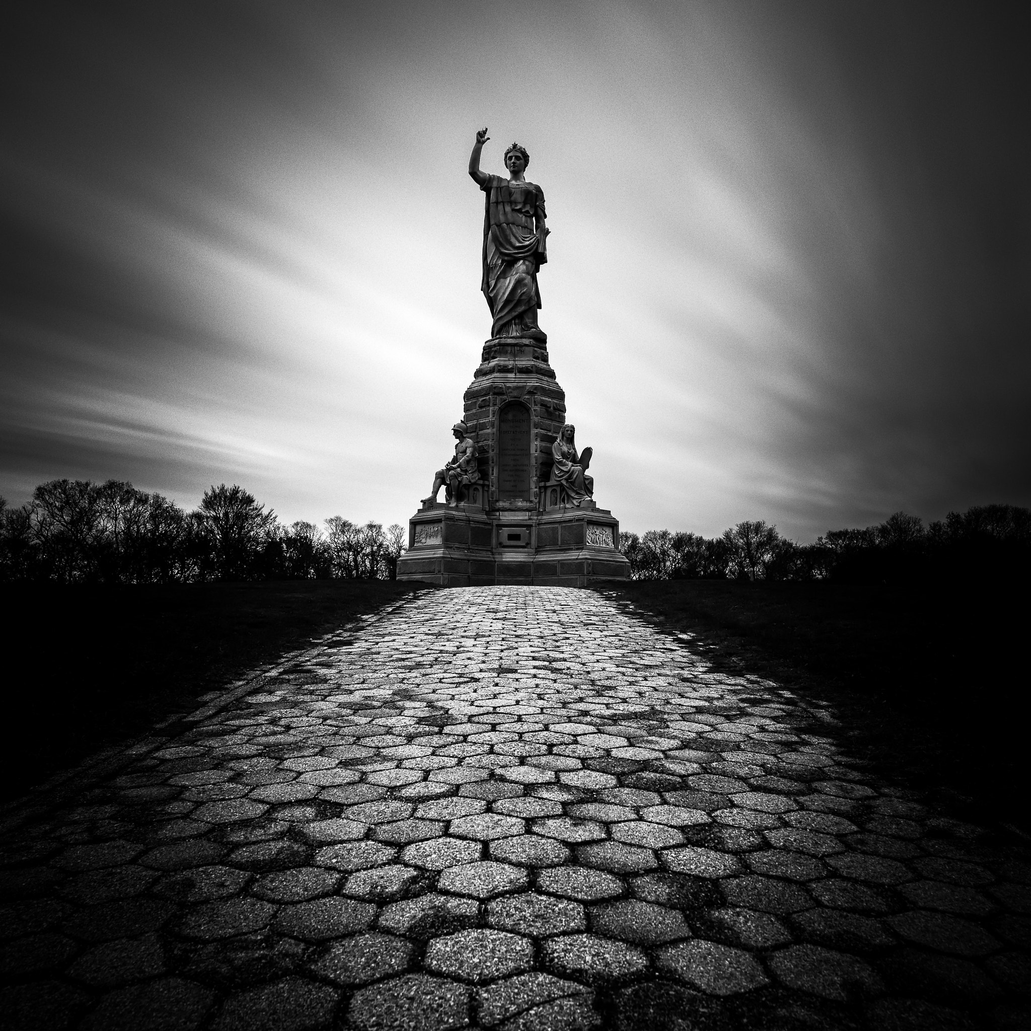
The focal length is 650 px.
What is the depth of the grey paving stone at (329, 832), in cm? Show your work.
Opposite edges: (303, 833), (367, 826)
True size ≈ 35.0 cm
Apparent size = sqrt((367 - 303)^2 + (833 - 826)^2) = 64 px
Depth = focal length * true size / apparent size = 650 * 35.0 / 64 = 355.5 cm
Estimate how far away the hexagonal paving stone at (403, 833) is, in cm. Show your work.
Opposite edges: (372, 836), (444, 826)
True size ≈ 39.4 cm
Apparent size = sqrt((444 - 372)^2 + (836 - 826)^2) = 73 px
Depth = focal length * true size / apparent size = 650 * 39.4 / 73 = 350.8 cm
